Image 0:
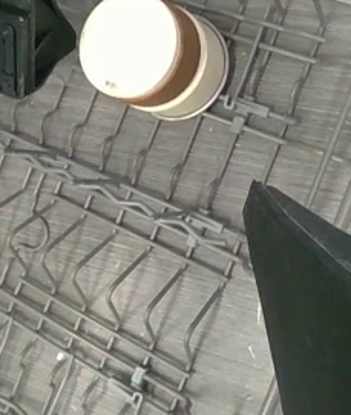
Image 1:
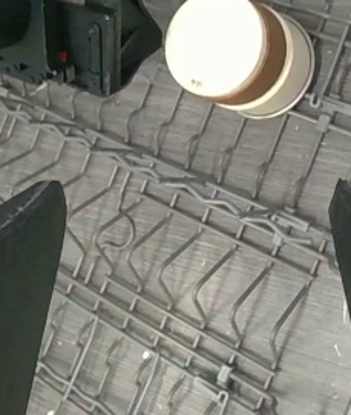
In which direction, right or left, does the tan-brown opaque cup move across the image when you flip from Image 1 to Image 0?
Left
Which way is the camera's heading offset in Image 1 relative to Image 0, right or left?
Left
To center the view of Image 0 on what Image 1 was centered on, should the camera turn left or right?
Left
